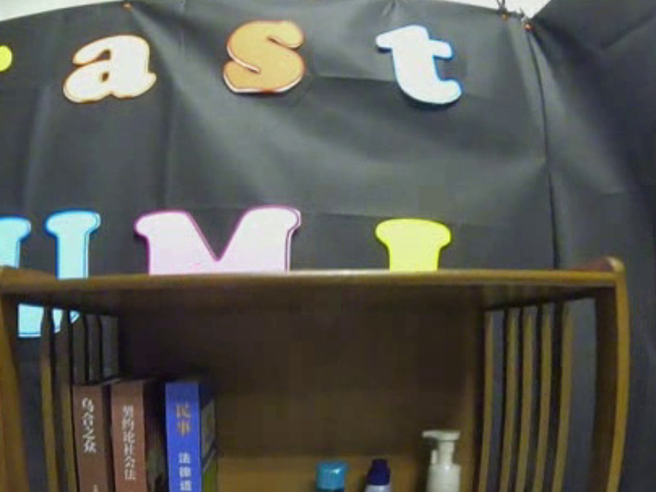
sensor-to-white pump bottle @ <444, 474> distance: 25 in
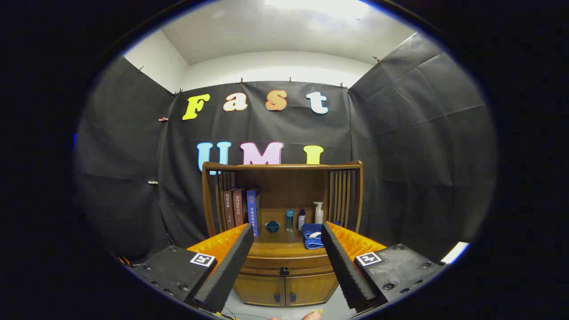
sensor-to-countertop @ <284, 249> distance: 20 in
